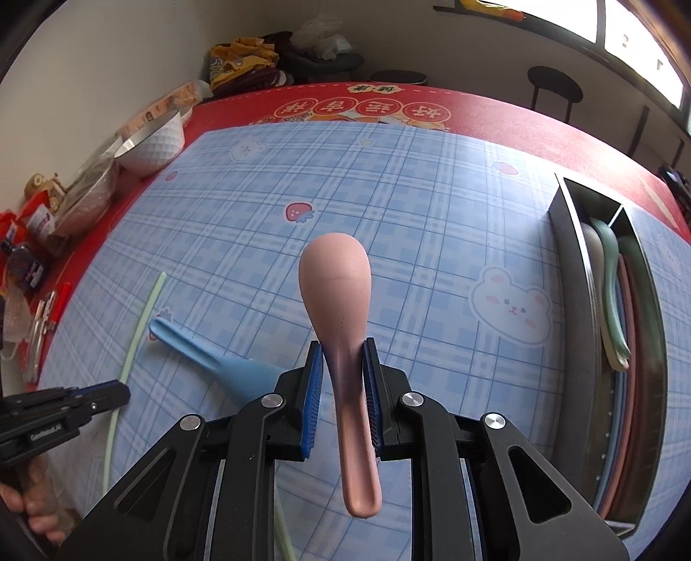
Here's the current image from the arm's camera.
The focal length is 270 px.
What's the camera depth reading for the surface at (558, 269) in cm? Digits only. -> 16.0
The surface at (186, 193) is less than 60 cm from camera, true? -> yes
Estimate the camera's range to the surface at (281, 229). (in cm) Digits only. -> 21.9
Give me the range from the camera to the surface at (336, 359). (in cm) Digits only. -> 11.6
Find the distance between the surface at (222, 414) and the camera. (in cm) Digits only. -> 14.5
